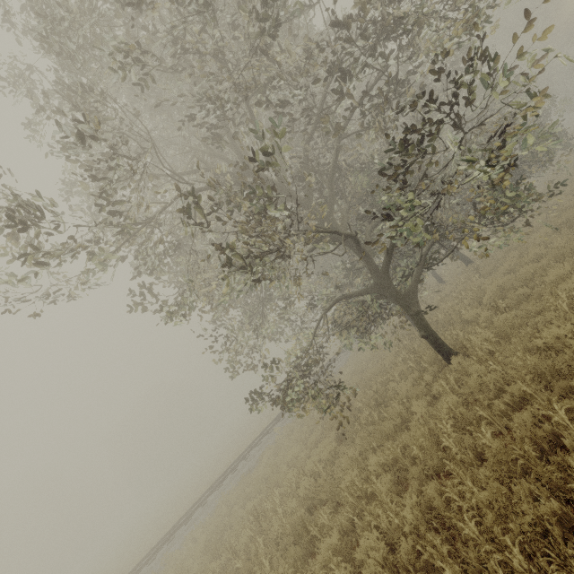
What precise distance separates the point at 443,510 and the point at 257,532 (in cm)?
680

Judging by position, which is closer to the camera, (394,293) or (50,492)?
(394,293)

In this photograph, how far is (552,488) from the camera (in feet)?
12.6

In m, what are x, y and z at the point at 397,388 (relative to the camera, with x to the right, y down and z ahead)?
(3.72, 3.42, 9.64)

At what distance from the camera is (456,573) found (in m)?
3.60

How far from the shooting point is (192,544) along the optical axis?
13.3 meters

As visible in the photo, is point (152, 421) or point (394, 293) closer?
point (394, 293)

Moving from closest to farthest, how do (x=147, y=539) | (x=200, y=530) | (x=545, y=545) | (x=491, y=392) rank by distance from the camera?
(x=545, y=545) → (x=491, y=392) → (x=200, y=530) → (x=147, y=539)

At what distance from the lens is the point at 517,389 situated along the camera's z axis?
5.36 meters

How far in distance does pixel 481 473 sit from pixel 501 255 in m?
12.3

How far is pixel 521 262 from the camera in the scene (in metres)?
10.3

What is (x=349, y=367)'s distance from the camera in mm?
19500

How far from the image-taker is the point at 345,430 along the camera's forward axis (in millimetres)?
10953

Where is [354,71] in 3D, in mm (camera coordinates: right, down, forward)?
(1564, -4982, 6629)

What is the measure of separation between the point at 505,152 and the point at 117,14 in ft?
28.5

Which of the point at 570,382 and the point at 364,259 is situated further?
the point at 364,259

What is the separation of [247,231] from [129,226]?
2.66 m

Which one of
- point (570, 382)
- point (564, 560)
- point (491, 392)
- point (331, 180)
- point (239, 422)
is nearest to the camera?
point (564, 560)
